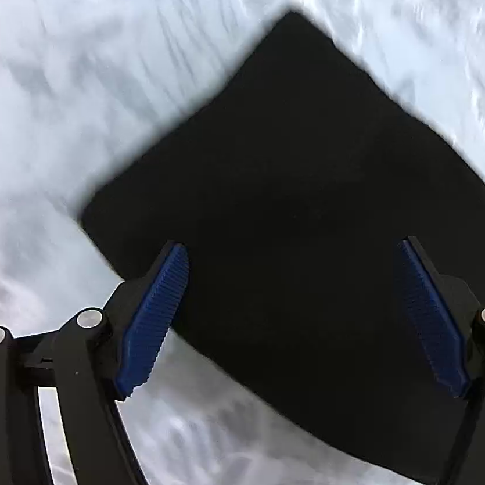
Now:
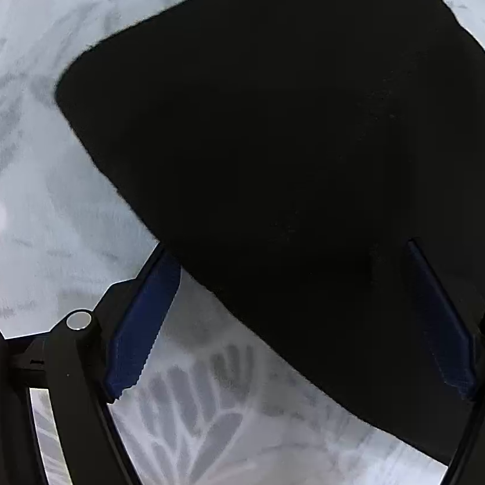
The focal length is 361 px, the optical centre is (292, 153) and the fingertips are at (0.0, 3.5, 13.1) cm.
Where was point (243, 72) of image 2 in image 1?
[223, 184]
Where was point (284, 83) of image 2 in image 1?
[259, 189]
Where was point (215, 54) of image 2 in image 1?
[199, 170]
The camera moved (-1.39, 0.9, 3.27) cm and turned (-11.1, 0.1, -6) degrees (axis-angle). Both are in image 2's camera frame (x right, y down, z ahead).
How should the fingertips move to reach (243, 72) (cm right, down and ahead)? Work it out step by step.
In image 1: (223, 184)
Lens distortion: small
Without the rotation = (223, 184) rotated by (11.1, -0.1, 6) degrees = (223, 106)
Parallax in y = 106 - 72 = 34 px
Pixels from centre = 106 - 153 = -47 px
Depth = (focal length · move down - pixels from centre · move ahead) / parallax = (361 · 0.9 - (-47) · 3.27) / 34 = (324.9 - (-153.69)) / 34 = 478.59 / 34 = 14.1 cm
Right of the camera ≈ -2.0 cm
Down from the camera ≈ -3.3 cm
From the fingertips = (right, down, depth) - fingertips = (-2.0, -3.3, 14.1) - (0.0, 3.5, 13.1) = (-2.0, -6.8, 1.0) cm
Is that point where the fingertips would close? no
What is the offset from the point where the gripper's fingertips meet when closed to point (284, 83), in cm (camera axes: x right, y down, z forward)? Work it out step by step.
In image 1: (259, 189)
Lens distortion: small
Without the rotation = (259, 189) rotated by (11.1, -0.1, 6) degrees = (258, 115)
Parallax in y = 115 - 83 = 32 px
Pixels from centre = 115 - 153 = -38 px
Depth = (focal length · move down - pixels from centre · move ahead) / parallax = (361 · 0.9 - (-38) · 3.27) / 32 = (324.9 - (-124.26)) / 32 = 449.16 / 32 = 14.0 cm
Right of the camera = (x - centre x) · depth / focal length = (284 - 292) · 14.0 / 361 = -0.3 cm
Down from the camera = (y - centre y) · depth / focal length = (83 - 153) · 14.0 / 361 = -2.7 cm
From the fingertips = (right, down, depth) - fingertips = (-0.3, -2.7, 14.0) - (0.0, 3.5, 13.1) = (-0.3, -6.2, 0.9) cm
Is that point where the fingertips would close? no
